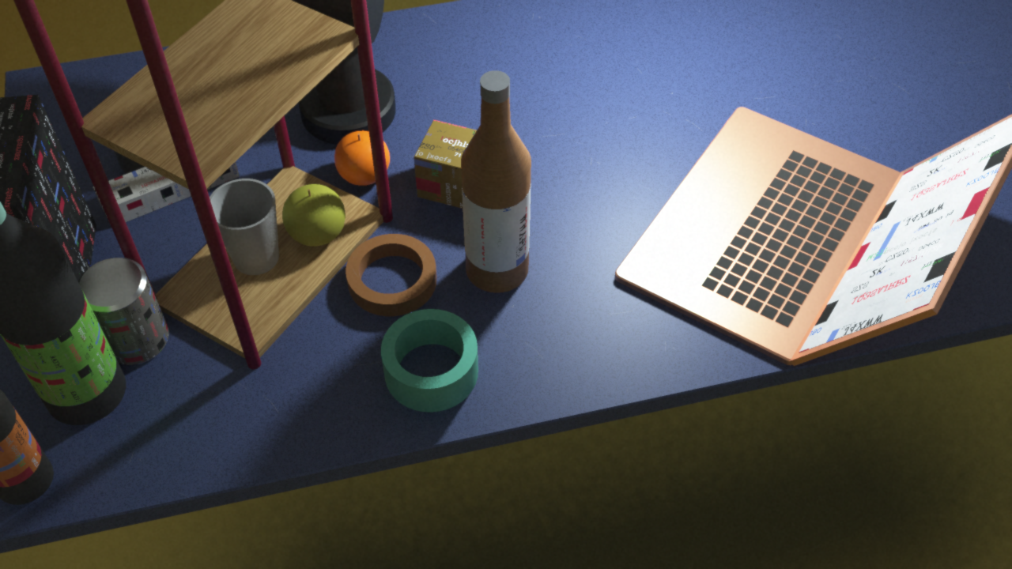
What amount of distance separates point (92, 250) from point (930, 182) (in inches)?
39.80

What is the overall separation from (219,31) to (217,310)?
32.5cm

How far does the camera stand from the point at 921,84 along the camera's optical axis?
5.105 feet

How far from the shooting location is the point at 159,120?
109.2 centimetres

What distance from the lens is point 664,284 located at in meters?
1.330

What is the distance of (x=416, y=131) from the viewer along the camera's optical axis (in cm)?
150.1

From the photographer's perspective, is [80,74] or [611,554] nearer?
[80,74]

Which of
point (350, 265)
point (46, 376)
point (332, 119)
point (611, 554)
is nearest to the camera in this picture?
point (46, 376)

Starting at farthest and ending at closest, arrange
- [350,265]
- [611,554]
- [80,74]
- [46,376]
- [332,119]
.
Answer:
[611,554] > [80,74] > [332,119] > [350,265] > [46,376]

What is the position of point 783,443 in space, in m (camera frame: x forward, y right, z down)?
(1.901, 0.468, 0.269)

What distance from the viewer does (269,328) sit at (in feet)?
4.235

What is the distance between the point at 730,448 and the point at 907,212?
68.7 cm

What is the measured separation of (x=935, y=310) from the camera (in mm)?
1084

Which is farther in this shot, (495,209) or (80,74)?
(80,74)

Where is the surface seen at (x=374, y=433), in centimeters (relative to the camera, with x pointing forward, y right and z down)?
(122.1, -14.3, 16.2)

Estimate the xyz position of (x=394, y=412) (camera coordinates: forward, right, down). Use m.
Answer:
(1.237, -0.123, 0.141)

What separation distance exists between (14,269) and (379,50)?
0.704m

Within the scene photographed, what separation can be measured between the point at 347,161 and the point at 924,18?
2.874ft

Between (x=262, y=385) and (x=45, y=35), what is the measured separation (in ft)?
1.459

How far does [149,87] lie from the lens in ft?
3.675

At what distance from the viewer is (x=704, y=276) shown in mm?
1337

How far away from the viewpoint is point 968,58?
158.7cm

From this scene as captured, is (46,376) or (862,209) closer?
(46,376)
